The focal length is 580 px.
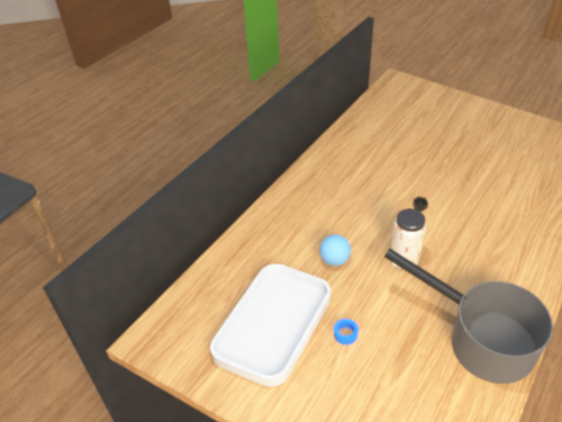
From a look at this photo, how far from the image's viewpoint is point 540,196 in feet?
4.534

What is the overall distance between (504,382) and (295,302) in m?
0.431

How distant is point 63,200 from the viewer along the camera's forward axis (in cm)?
282.7

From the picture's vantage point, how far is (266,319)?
1147 mm

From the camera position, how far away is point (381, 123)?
63.80 inches

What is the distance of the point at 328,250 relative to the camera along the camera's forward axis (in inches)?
47.39

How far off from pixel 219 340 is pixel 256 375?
0.113 metres

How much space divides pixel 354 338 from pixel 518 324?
0.333 meters

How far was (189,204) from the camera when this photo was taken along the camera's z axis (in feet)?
4.271

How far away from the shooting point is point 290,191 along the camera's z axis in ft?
4.669

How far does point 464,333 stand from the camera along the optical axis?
3.288 ft

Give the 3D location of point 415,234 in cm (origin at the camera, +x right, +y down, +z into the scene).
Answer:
(26.9, 4.7, 114.8)

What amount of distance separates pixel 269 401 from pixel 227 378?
90mm

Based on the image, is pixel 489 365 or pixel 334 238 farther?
pixel 334 238

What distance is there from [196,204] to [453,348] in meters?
0.637

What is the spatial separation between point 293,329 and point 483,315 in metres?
0.383

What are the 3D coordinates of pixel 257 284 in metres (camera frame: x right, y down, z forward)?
(-0.047, 0.150, 1.198)

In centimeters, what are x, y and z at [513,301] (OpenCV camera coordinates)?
(45.3, 17.5, 109.0)

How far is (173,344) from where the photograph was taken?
1118 millimetres

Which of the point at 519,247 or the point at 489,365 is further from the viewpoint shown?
the point at 519,247
